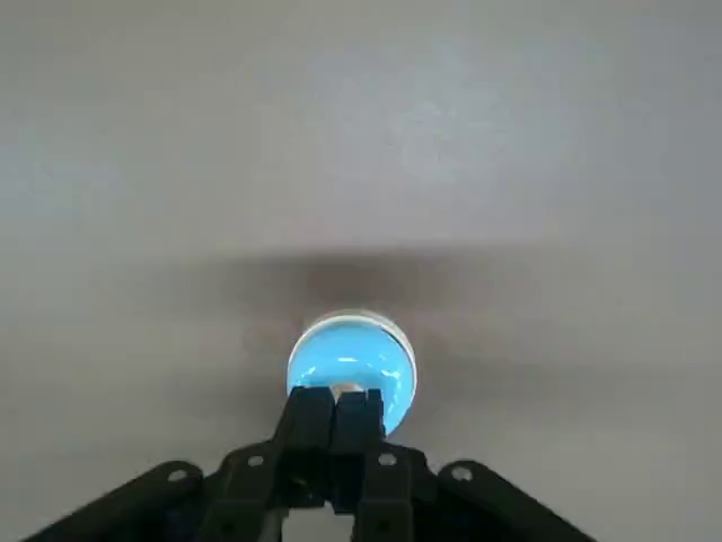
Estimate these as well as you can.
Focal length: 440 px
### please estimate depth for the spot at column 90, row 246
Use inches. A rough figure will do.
8 inches

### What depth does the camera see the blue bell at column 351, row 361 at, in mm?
188 millimeters

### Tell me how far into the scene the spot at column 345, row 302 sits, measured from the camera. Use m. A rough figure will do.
0.21 meters

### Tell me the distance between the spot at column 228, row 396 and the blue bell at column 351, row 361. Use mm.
77 millimeters

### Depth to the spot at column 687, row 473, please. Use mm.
220 millimeters

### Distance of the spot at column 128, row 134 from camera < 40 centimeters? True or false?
true

